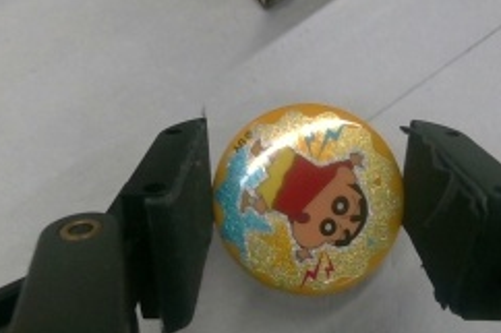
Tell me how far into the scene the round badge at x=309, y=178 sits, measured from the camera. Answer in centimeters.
9 centimeters
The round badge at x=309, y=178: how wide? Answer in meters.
0.04 meters
